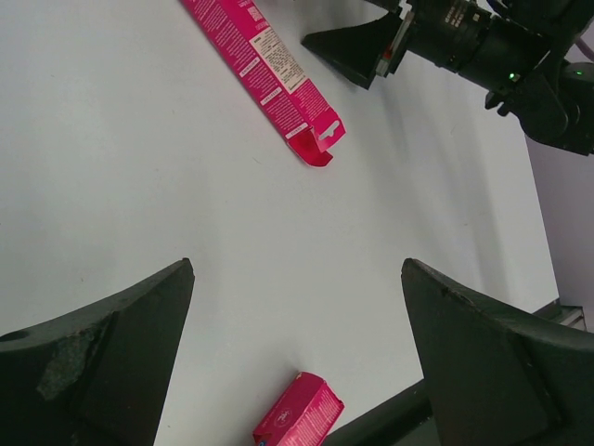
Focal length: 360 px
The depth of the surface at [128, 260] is 254 mm.
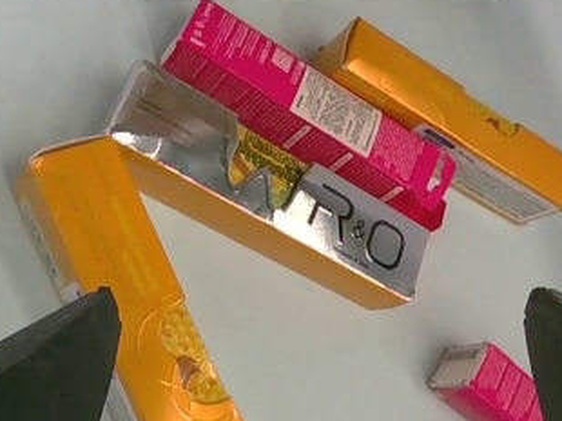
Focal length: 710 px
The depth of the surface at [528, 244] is 498 mm.
